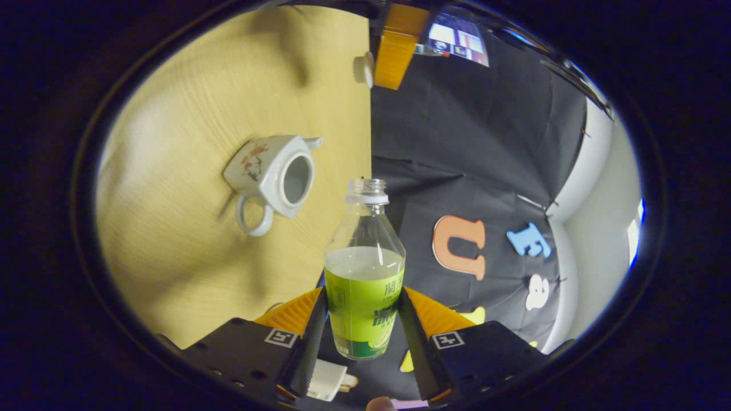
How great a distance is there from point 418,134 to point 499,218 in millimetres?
757

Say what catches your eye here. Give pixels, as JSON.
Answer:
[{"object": "green-labelled water bottle", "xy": [364, 274]}, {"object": "white teapot lid", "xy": [370, 72]}]

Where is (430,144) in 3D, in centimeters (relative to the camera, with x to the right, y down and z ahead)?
(36.5, -43.3, 96.3)

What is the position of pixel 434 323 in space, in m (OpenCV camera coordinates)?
(0.039, 0.076, 0.083)

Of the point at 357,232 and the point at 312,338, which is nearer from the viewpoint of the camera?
the point at 312,338

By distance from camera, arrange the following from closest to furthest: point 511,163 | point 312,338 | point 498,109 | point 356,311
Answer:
point 312,338, point 356,311, point 498,109, point 511,163

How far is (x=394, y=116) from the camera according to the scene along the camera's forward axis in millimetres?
845

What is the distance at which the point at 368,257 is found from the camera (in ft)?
0.38

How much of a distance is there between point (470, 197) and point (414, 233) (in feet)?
1.65

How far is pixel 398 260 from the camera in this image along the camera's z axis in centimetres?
12.2

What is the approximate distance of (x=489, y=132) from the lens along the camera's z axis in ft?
2.59

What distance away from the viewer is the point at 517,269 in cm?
71.4

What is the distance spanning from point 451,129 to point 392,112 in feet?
1.13

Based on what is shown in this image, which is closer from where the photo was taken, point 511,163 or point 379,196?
point 379,196

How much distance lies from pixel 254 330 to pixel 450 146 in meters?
1.15

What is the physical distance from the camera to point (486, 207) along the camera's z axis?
954 mm

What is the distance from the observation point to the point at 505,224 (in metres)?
0.91

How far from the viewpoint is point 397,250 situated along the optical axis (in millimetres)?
126
